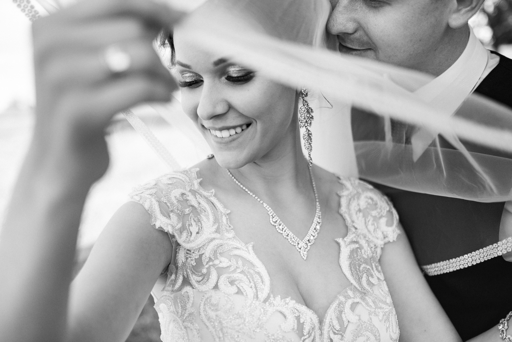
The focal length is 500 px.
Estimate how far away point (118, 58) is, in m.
0.35
